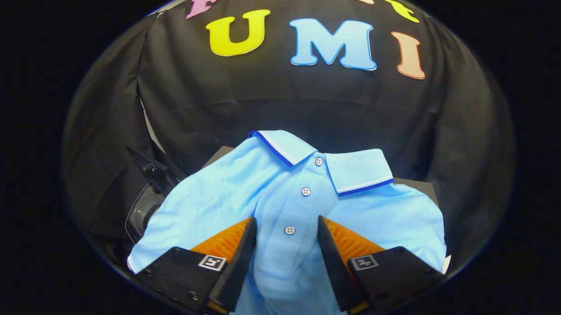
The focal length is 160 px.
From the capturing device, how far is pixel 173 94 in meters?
0.632

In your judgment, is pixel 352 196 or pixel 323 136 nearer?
pixel 352 196

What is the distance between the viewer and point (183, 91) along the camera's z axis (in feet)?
2.097

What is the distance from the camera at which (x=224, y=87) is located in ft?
2.148

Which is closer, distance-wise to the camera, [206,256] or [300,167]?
[206,256]

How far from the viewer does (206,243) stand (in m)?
0.089

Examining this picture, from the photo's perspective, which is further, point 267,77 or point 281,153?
point 267,77

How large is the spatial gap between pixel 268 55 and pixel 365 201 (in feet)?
2.319

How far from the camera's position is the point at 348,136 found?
705 millimetres

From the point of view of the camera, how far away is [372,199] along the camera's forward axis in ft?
0.504

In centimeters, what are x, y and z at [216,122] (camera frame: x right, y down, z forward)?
(-34.7, -21.7, 77.8)

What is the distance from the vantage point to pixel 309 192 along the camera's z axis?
0.531ft

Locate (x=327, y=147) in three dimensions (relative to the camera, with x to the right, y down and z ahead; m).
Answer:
(0.239, -0.059, 0.778)

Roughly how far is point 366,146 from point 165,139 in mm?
1185

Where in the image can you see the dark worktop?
(220, 154)

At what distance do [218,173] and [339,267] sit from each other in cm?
17.5

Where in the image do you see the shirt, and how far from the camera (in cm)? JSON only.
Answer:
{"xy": [286, 208], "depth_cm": 15.1}

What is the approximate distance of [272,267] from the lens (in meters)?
0.105

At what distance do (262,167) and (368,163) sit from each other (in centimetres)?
12.5
